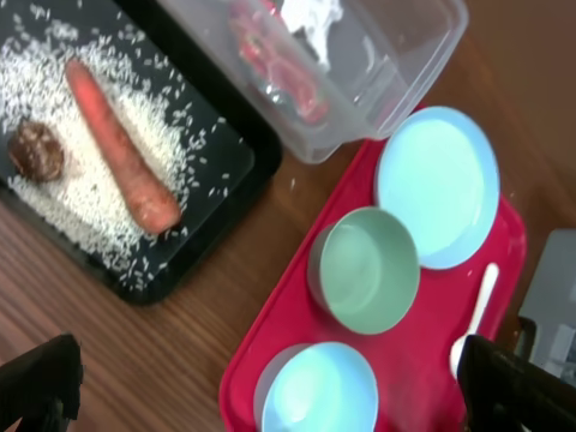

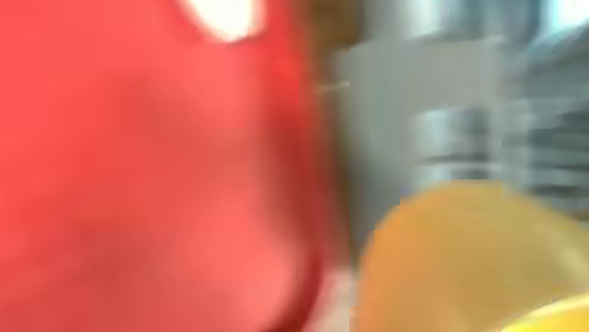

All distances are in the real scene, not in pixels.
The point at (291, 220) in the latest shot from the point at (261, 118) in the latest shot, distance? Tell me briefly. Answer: It's about 6.0 cm.
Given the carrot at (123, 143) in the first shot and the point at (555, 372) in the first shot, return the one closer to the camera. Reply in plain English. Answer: The carrot at (123, 143) in the first shot, by the look of it.
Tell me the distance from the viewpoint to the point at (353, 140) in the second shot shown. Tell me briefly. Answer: 31.9 cm, roughly.
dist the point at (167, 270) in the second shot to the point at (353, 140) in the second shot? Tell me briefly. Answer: They're about 13.7 cm apart.
